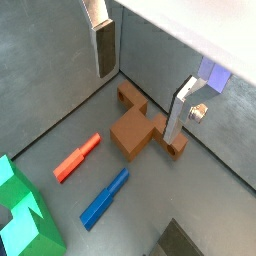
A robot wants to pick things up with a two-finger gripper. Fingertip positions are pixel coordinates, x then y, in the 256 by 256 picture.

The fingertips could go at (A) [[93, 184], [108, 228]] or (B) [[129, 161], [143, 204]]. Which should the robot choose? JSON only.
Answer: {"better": "A", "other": "slips"}

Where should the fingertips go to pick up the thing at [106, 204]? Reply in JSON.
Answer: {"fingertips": [[99, 186], [115, 210]]}

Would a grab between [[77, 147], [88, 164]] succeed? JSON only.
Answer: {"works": true}

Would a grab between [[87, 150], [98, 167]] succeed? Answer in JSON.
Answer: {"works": false, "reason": "finger_hits_object"}

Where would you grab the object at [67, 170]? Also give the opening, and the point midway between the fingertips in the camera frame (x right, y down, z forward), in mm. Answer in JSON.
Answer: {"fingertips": [[79, 140], [81, 177]], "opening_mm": 64, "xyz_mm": [-89, 43, 313]}

